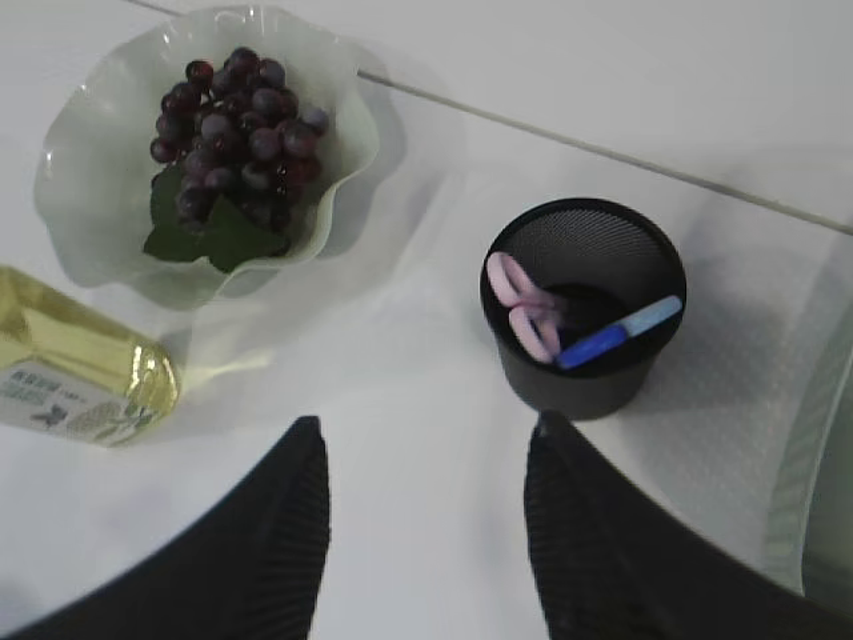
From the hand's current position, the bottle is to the left.
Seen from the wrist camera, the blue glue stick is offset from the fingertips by 8 cm right.
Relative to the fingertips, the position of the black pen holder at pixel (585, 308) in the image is higher.
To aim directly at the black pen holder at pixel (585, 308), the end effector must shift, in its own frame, down.
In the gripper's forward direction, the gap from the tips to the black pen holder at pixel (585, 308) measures 22 cm.
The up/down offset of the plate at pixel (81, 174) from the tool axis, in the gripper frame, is 3 cm down.
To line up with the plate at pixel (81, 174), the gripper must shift left.
